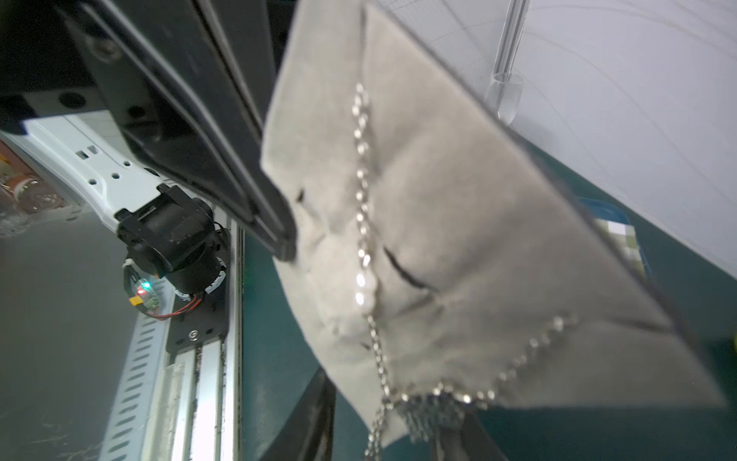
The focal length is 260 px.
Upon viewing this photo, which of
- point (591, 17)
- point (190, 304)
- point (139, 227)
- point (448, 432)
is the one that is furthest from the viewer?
point (591, 17)

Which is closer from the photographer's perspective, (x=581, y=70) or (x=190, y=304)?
(x=190, y=304)

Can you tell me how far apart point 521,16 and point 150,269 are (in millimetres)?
881

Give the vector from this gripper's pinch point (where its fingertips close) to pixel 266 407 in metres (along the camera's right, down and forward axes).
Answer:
(-0.124, 0.143, 0.200)

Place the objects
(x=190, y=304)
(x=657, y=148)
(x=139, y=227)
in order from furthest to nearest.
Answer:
(x=657, y=148)
(x=190, y=304)
(x=139, y=227)

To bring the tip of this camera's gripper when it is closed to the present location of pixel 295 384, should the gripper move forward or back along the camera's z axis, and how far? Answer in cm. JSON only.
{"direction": "forward", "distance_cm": 21.6}

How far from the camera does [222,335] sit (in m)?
0.346

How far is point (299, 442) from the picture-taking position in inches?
2.59

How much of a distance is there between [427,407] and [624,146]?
0.702 meters

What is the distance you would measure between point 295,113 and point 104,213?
337mm

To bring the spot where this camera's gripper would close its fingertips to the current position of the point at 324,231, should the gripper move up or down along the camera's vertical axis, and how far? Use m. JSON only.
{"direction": "up", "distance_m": 0.049}

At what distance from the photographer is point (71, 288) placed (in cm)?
39.9

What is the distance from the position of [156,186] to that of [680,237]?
835 mm

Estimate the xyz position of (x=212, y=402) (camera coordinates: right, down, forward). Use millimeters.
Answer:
(-188, 190, 298)

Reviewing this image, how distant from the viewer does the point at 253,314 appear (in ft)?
1.225

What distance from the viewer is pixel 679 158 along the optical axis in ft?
1.498

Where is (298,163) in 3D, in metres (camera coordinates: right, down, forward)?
(-0.018, -0.014, 0.062)

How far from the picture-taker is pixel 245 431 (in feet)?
0.920

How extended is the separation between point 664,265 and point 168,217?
0.726 meters

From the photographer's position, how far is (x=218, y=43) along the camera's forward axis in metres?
0.068

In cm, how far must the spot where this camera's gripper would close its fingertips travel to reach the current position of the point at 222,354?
32.9

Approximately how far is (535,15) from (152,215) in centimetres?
84.2

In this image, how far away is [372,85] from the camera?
0.047 metres

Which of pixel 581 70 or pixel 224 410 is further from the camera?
pixel 581 70

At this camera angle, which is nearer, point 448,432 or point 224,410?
point 448,432

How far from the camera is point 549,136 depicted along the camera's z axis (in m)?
0.657

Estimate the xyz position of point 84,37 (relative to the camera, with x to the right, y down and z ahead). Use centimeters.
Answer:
(-8.5, -5.1, 7.5)
